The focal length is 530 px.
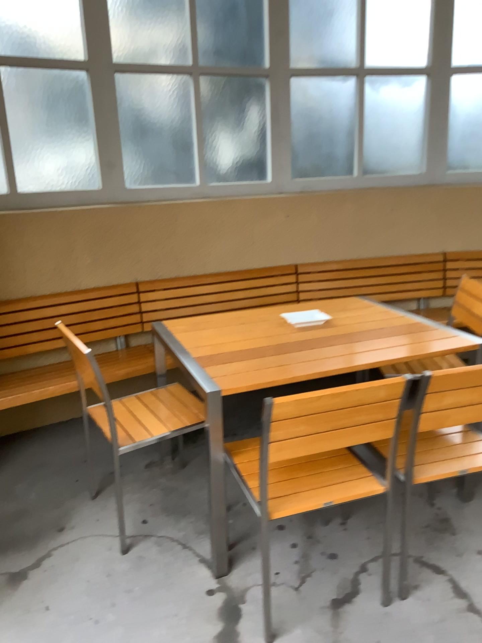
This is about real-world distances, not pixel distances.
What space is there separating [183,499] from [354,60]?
2930mm

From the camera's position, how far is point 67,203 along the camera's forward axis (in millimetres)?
2969

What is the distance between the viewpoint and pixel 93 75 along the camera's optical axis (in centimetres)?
300

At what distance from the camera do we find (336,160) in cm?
368

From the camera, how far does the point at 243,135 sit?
11.4 feet

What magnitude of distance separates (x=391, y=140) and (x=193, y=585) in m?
3.10

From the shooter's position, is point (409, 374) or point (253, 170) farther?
point (253, 170)

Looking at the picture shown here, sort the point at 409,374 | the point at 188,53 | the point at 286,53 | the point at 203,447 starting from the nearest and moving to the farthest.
1. the point at 409,374
2. the point at 203,447
3. the point at 188,53
4. the point at 286,53

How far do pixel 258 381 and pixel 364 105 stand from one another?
8.50ft

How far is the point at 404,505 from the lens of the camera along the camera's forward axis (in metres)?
1.83

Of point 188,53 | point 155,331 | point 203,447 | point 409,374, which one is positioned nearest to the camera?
point 409,374

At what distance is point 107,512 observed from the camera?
2285 mm

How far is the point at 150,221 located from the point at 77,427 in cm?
128

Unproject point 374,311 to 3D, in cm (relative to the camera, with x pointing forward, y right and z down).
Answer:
(257, 65, -1)

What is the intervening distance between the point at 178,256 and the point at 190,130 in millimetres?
797

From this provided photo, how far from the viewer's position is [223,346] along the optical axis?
2105 mm

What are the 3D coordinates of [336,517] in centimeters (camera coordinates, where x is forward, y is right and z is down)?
(223, 40, 85)

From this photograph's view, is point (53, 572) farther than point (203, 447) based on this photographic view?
No

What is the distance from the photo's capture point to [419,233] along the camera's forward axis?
3.74 metres

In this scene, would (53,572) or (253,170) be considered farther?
(253,170)

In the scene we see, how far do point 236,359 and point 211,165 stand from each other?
1881mm

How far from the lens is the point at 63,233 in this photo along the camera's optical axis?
2.96 m

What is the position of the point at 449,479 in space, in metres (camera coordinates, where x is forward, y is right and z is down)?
(2.38, 0.94, 0.74)
